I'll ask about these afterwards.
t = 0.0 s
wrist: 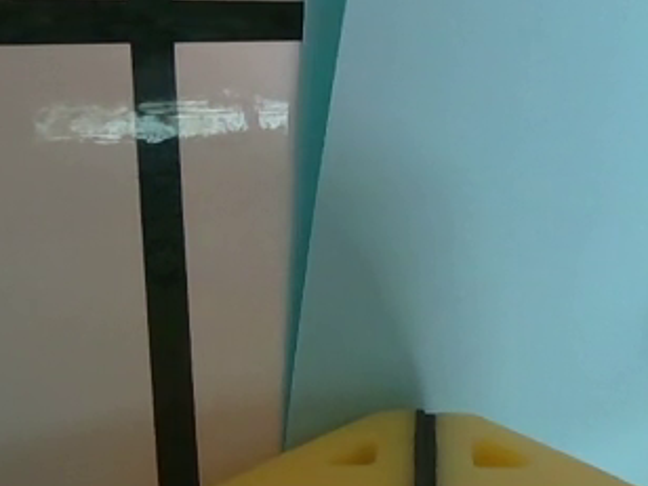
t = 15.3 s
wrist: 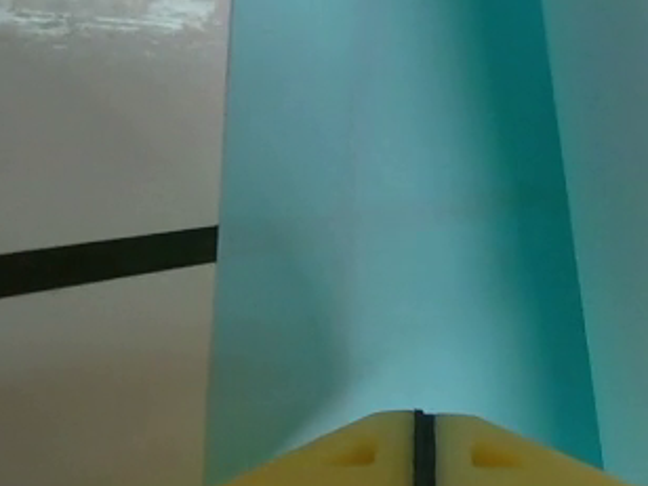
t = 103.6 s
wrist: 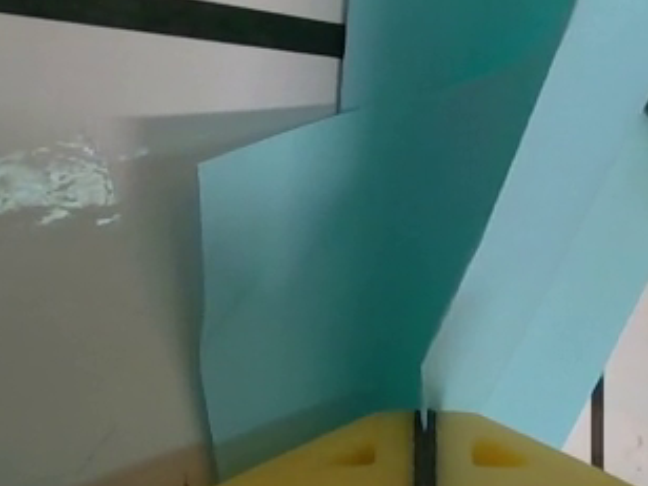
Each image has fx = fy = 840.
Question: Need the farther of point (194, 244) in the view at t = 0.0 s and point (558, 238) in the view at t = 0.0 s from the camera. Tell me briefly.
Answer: point (558, 238) in the view at t = 0.0 s

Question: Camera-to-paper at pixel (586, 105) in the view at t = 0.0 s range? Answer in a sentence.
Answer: I'd estimate 103 mm.

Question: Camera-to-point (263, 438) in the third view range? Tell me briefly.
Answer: Estimated at 91 mm.

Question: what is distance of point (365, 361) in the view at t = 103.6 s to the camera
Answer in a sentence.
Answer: Its depth is about 95 mm.

